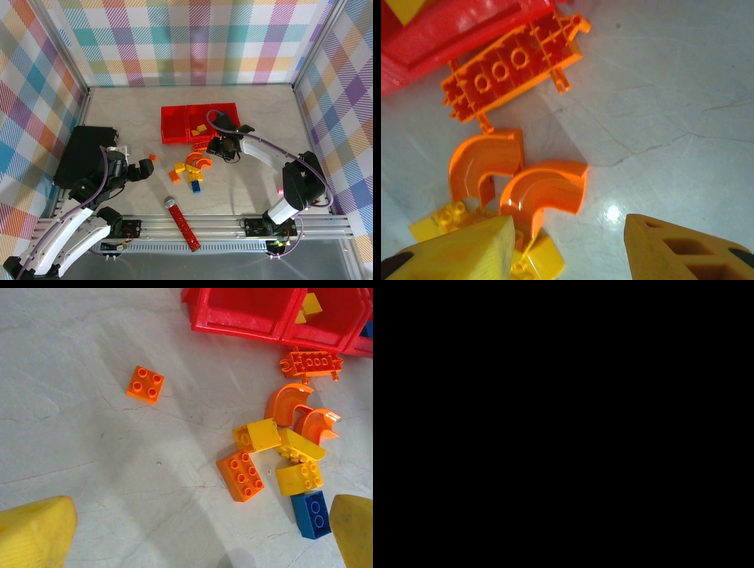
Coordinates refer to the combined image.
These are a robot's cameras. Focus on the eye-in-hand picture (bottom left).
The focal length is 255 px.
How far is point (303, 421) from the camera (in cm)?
32.8
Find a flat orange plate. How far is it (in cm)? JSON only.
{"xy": [310, 363], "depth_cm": 35.5}
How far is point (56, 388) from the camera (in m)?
0.234
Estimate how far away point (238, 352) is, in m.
0.334
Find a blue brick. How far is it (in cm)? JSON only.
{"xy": [313, 514], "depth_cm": 29.5}
